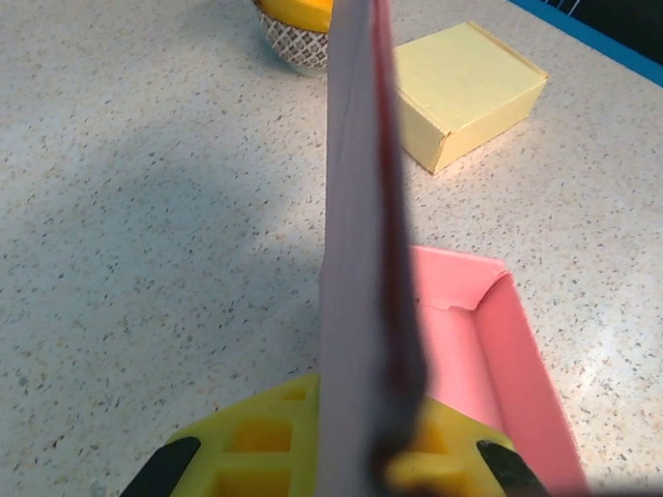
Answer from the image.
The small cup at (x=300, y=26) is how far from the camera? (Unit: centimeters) 31.2 centimeters
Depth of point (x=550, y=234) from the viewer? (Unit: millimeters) 323 millimeters
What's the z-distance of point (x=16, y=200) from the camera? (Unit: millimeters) 267 millimeters
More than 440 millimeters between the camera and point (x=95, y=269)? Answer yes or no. no
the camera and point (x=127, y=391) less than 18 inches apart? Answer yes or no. yes
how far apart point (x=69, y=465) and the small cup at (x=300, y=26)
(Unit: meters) 0.320 meters
